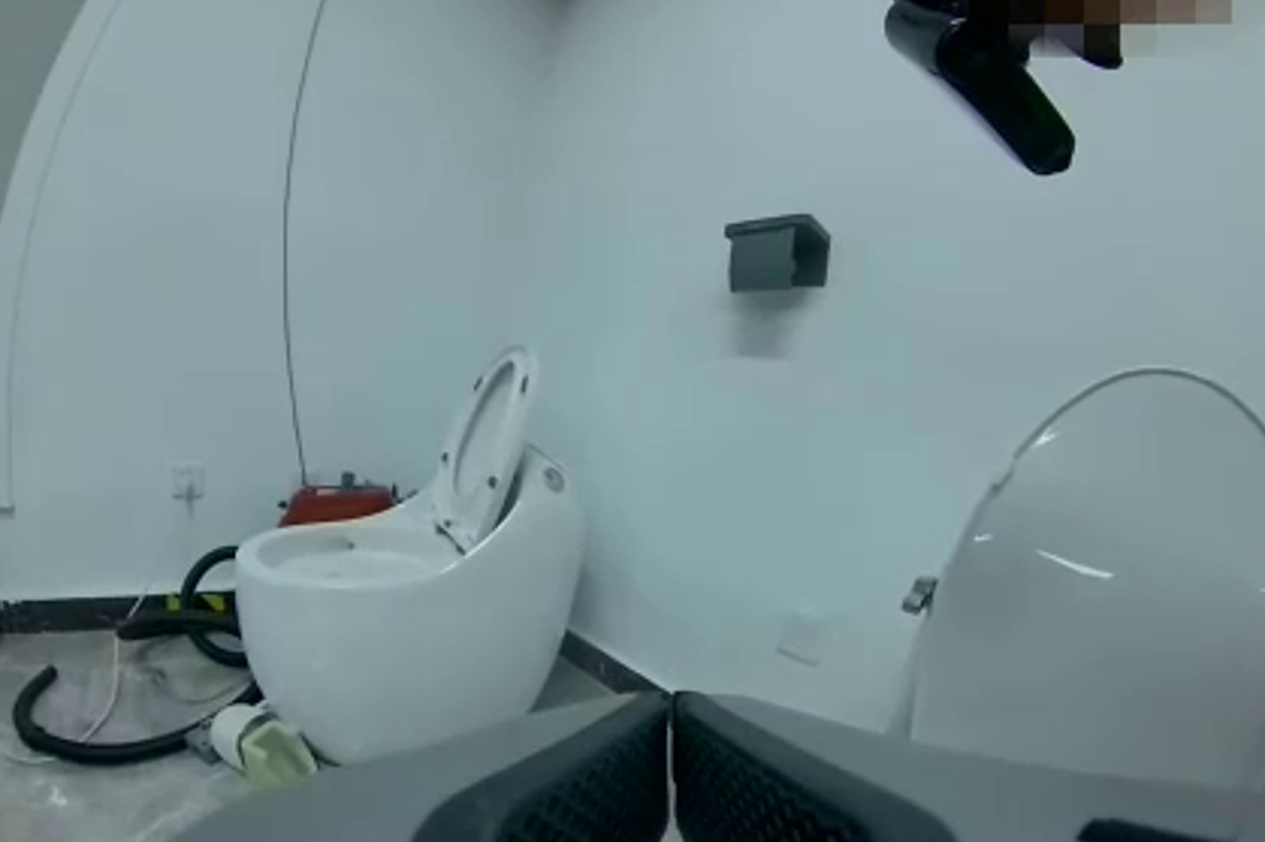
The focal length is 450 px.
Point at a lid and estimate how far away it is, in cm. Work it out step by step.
Position in the image: (472, 430)
Opposite edges: (451, 538), (518, 347)
Size in pixels = sqrt((518 - 451)**2 + (538 - 347)**2) = 202 px
Physical size ~ 43.4 cm
Distance = focal length * physical size / size in pixels = 450 * 43.4 / 202 = 96.7 cm
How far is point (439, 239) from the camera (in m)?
1.359
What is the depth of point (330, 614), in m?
0.615
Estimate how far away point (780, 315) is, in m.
0.895
